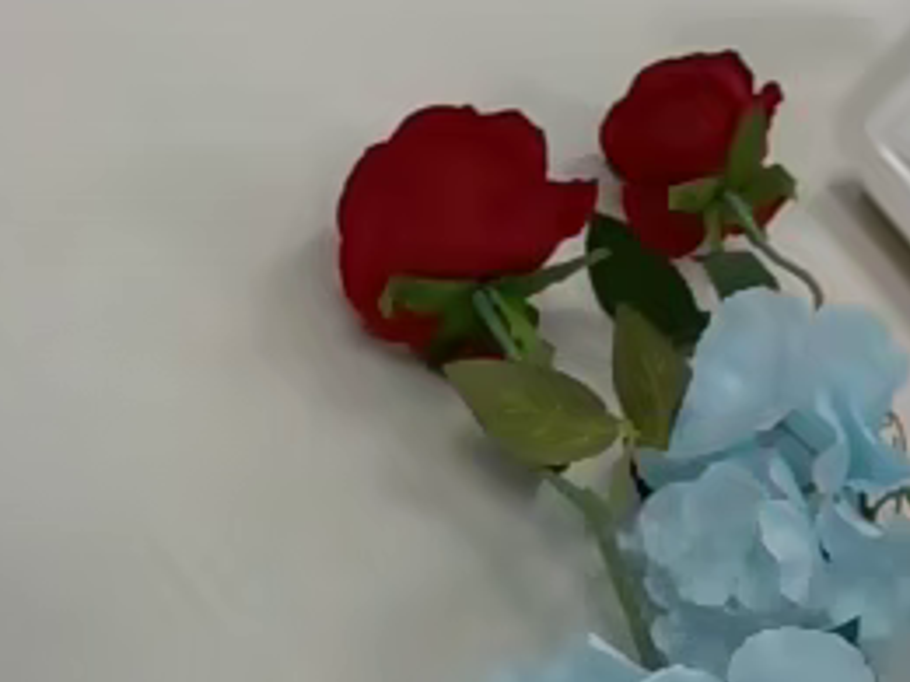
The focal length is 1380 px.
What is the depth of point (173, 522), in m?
0.39
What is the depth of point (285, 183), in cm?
49.6
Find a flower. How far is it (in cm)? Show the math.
Location: (432, 190)
Endpoints: (348, 293), (542, 138)
Size in pixels = sqrt((542 - 348)**2 + (293 - 138)**2) = 248 px
Actual size ~ 8.6 cm
Distance from the camera = focal length * actual size / size in pixels = 1380 * 8.6 / 248 = 47.9 cm
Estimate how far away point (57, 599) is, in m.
0.35
